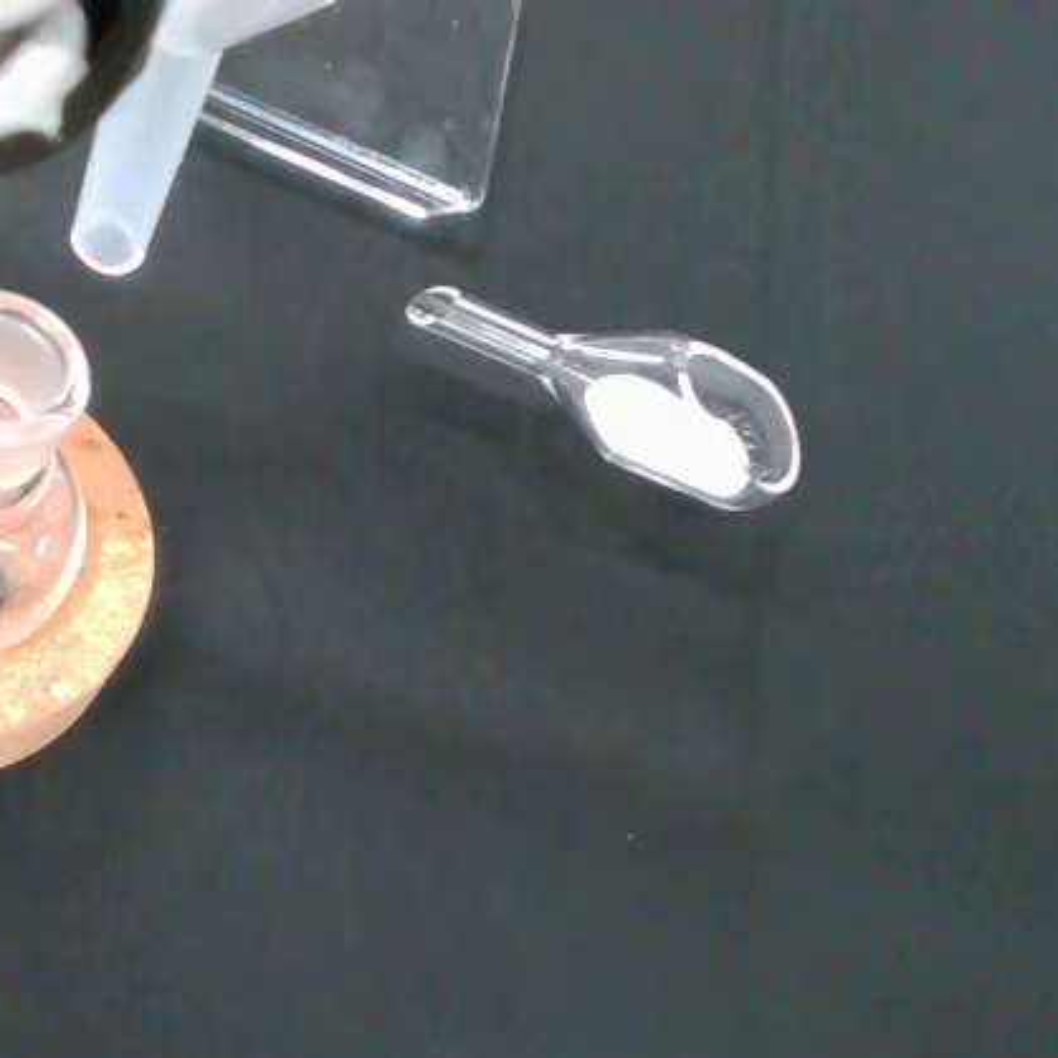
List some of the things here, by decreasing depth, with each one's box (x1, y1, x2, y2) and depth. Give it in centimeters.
clear plastic tray: [205, 0, 521, 225]; 40.4 cm
glass weighing funnel: [408, 286, 800, 511]; 39.1 cm

